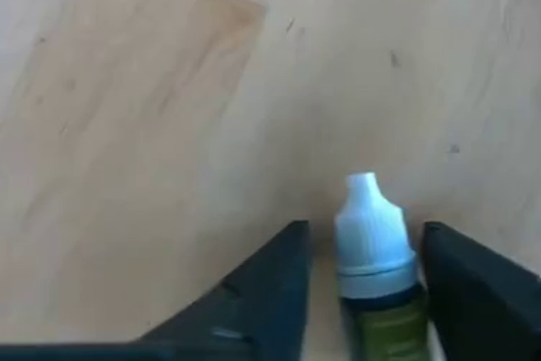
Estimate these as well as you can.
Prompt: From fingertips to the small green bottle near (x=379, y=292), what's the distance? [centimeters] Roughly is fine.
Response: 2 cm

